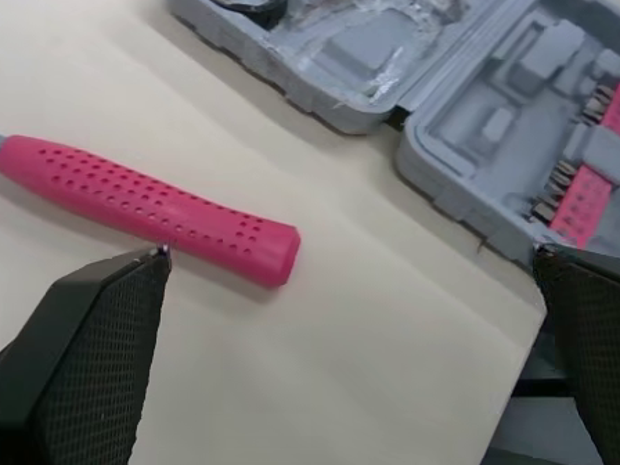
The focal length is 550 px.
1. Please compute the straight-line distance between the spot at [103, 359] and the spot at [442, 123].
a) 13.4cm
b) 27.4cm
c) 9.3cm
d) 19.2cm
d
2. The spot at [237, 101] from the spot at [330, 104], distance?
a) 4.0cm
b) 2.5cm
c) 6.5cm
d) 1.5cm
a
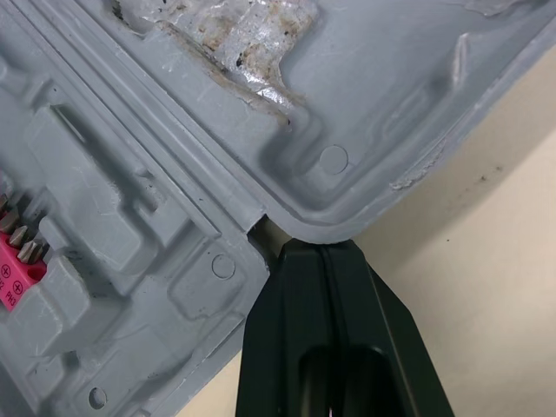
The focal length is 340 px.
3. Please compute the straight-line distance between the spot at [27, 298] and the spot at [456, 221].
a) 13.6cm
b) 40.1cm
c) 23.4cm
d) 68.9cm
a
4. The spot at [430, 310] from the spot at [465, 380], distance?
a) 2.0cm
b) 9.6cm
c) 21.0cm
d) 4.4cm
a
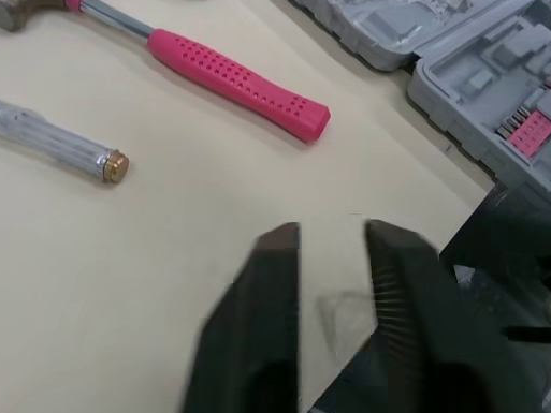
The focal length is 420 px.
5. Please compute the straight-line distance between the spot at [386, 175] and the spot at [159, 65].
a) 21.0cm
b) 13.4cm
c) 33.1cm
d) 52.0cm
b
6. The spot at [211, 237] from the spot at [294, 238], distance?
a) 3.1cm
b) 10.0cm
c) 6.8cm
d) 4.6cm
b
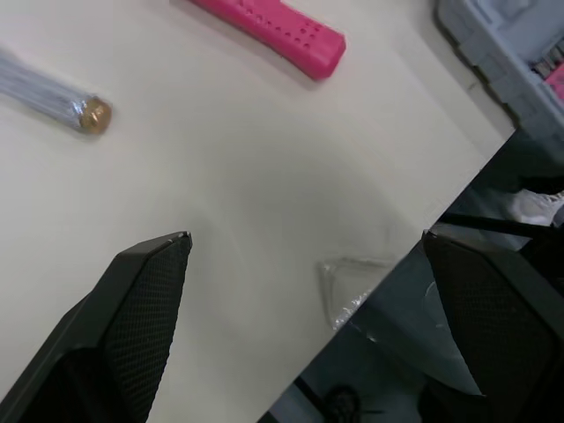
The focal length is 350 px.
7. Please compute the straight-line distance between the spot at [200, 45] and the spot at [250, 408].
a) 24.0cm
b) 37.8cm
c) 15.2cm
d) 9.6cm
c
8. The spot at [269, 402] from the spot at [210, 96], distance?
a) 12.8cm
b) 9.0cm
a
